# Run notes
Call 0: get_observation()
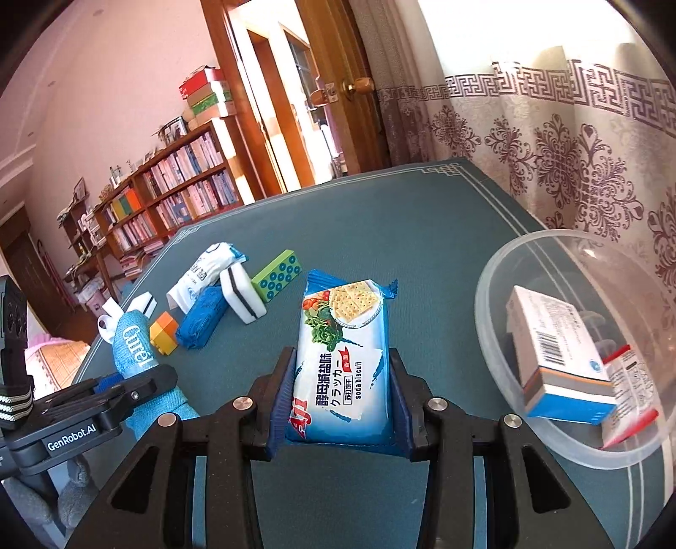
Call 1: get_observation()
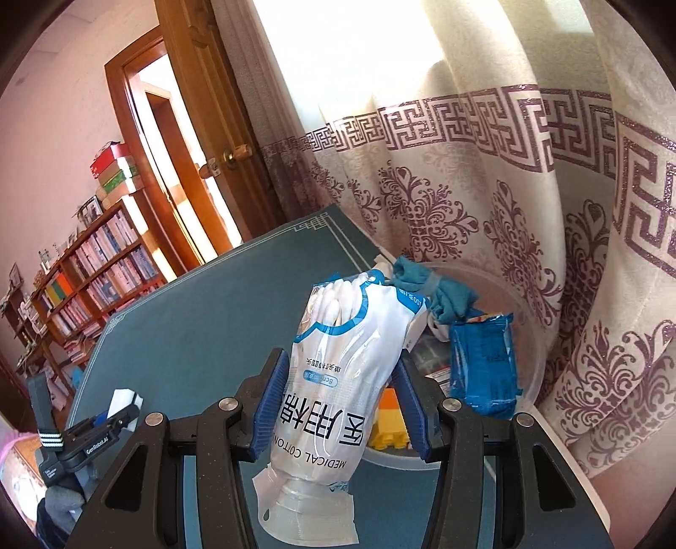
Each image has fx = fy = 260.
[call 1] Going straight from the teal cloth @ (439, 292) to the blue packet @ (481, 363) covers 3.7 inches.
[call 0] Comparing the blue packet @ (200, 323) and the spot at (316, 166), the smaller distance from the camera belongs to the blue packet @ (200, 323).
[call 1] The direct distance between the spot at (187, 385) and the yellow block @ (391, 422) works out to 11.0 inches.
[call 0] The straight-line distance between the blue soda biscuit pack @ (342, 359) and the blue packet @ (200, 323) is 8.4 inches.
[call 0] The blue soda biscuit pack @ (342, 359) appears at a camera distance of 4.2 inches.
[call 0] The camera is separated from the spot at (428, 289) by 9.2 inches.
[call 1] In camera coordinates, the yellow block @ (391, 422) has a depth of 6.5 inches.
